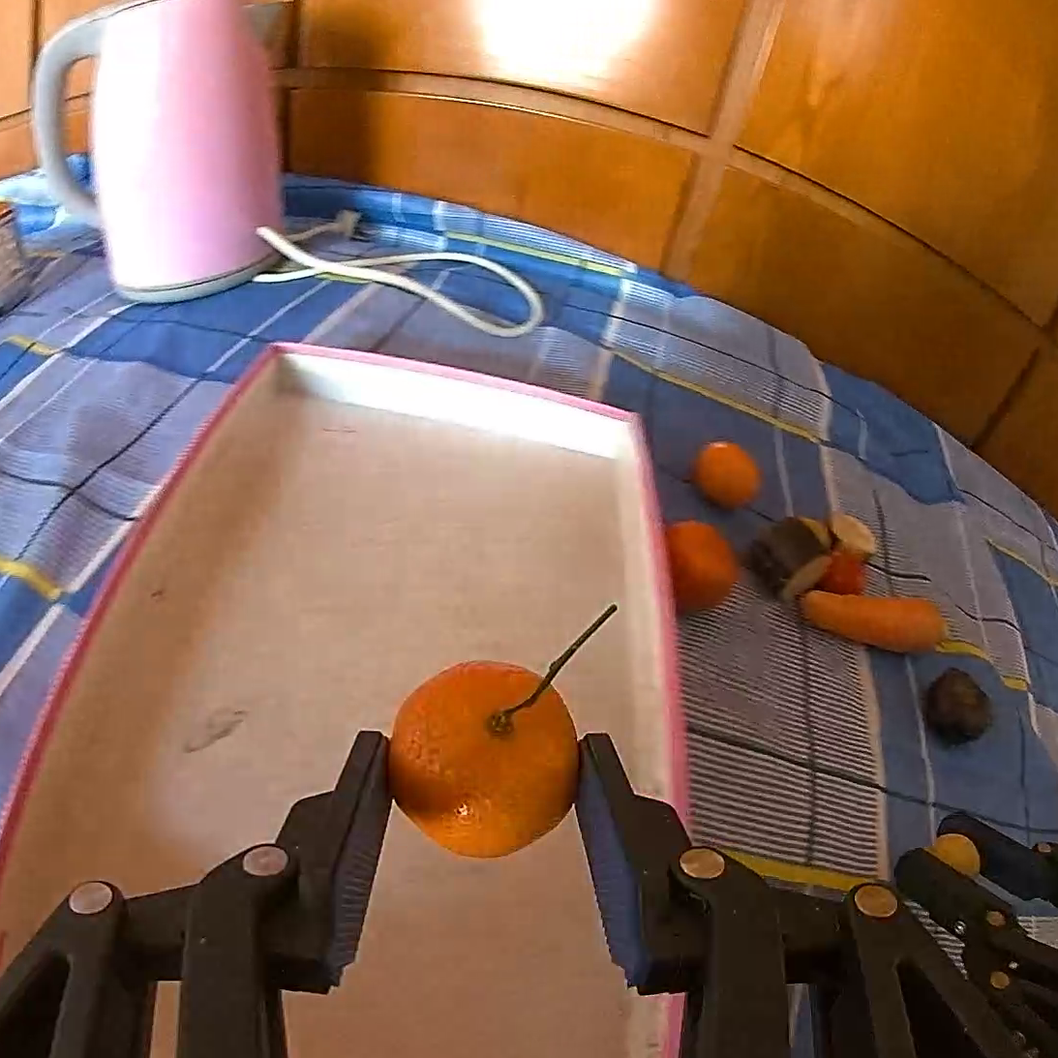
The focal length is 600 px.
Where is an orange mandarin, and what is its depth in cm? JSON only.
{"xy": [483, 757], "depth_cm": 10.5}
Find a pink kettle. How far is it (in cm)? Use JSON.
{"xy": [176, 131], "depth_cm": 25.9}
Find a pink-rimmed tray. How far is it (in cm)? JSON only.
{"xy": [331, 537], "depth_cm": 23.4}
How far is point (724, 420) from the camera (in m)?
0.360
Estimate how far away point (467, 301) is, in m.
0.388
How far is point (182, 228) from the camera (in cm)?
31.5
